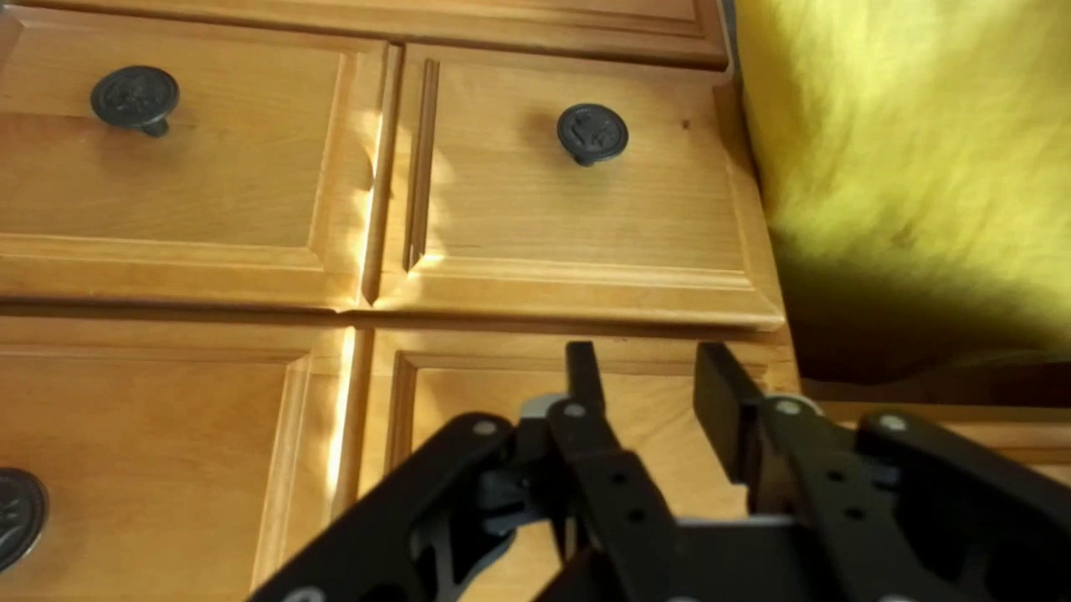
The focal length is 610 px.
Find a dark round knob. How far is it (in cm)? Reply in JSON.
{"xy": [592, 129], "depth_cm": 26.1}
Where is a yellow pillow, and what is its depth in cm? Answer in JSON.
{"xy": [912, 192], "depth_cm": 26.3}
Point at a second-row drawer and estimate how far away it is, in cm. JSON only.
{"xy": [577, 216], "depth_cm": 26.5}
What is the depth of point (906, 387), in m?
0.433
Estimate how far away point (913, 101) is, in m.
0.232
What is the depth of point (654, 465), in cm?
22.2
